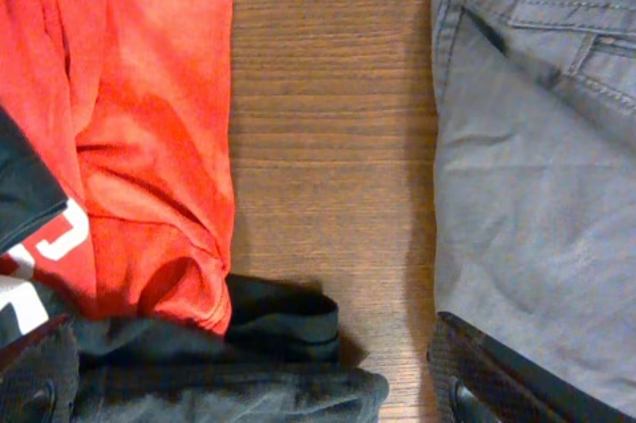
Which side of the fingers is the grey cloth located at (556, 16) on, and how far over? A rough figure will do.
right by 14 cm
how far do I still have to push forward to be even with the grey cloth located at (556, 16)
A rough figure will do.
14 cm
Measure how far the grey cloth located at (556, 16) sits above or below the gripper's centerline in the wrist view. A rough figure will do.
up by 6 cm
